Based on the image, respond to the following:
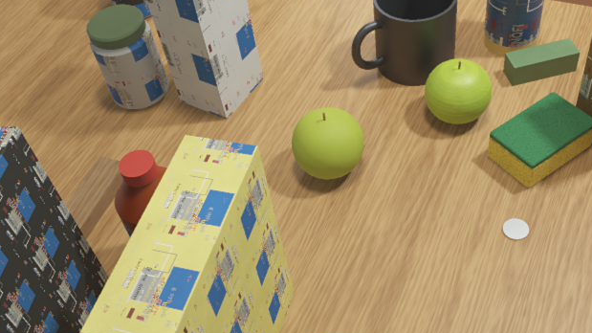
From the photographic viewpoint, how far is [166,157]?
796mm

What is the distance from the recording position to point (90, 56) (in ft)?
3.04

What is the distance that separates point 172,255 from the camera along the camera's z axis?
1.507 feet

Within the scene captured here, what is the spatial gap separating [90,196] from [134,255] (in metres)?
0.30

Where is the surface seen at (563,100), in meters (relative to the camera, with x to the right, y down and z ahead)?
(0.269, -0.066, 0.728)

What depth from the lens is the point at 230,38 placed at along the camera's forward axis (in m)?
0.77

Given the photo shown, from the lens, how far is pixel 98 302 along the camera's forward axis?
0.44 meters

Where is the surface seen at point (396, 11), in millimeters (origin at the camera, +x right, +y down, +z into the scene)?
(116, -180, 842)

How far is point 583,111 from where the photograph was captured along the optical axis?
0.72 m

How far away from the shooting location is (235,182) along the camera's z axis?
1.616 ft

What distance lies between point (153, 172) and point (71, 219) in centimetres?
9.0

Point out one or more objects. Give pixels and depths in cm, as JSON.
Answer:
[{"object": "mug", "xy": [410, 39], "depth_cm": 76.9}, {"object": "coin", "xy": [515, 229], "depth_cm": 67.6}]

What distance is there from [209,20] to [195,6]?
0.100 feet

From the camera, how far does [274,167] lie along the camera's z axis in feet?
2.51
